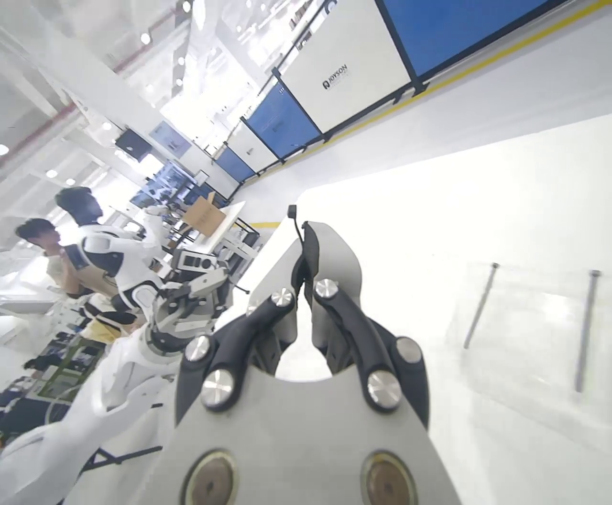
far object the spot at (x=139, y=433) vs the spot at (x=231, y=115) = The spot at (x=231, y=115)
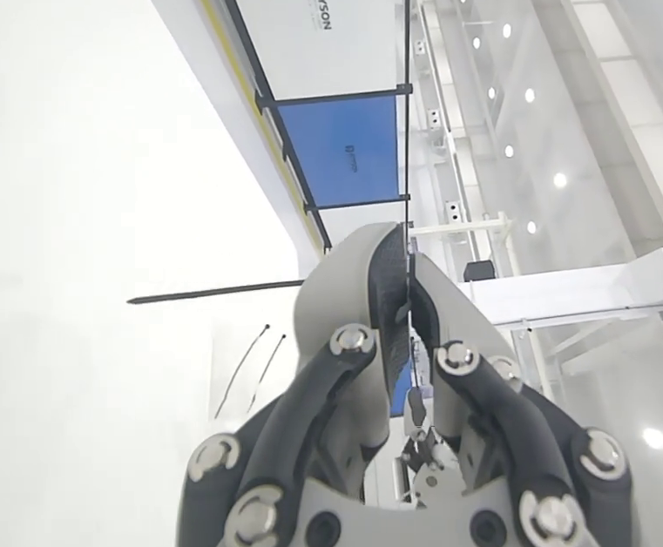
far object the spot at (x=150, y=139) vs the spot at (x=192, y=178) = The spot at (x=192, y=178)
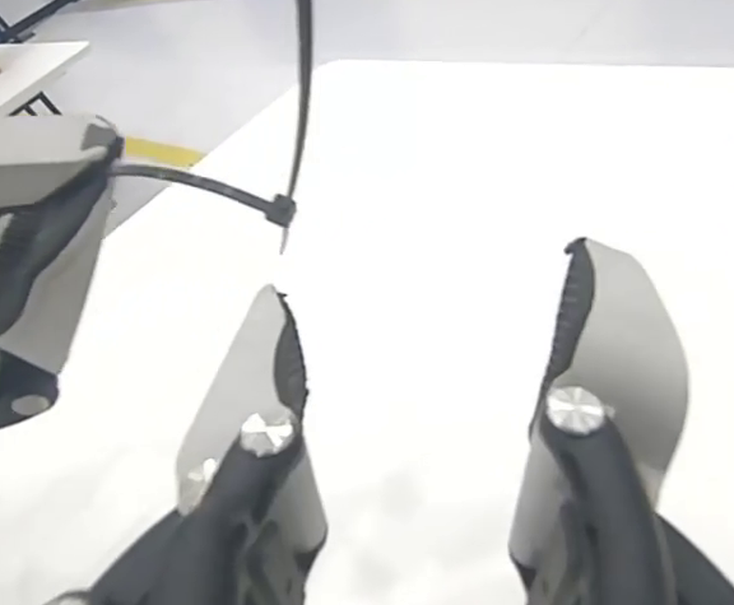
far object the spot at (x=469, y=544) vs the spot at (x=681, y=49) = The spot at (x=681, y=49)
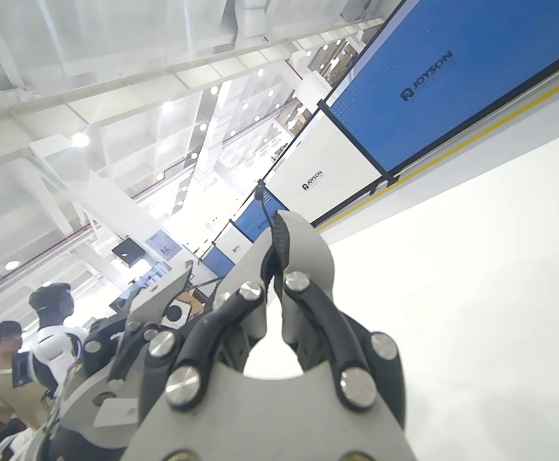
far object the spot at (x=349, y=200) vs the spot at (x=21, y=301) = The spot at (x=21, y=301)
